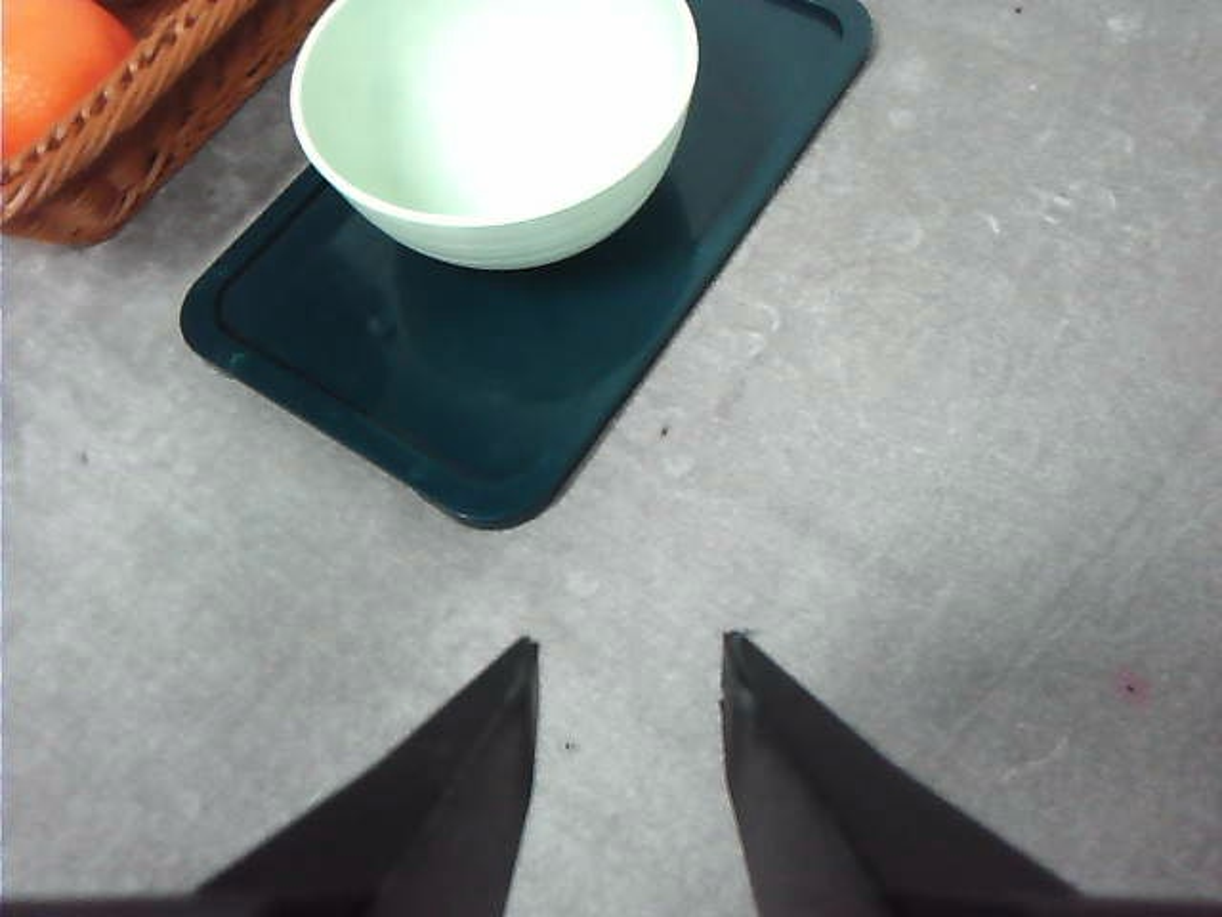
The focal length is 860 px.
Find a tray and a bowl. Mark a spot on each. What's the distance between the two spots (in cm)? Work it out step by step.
Tray: at (472, 383), depth ≈ 30.3 cm
Bowl: at (499, 132), depth ≈ 33.5 cm
Gap across the image ≈ 9.9 cm
Depth gap = 33.5 − 30.3 = 3.2 cm
Distance = √(gap across the image² + depth gap²) = √(9.9² + 3.2²) = 10.4 cm
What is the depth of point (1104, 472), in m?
0.28
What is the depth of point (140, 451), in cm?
30.6
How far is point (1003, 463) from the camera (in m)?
0.28
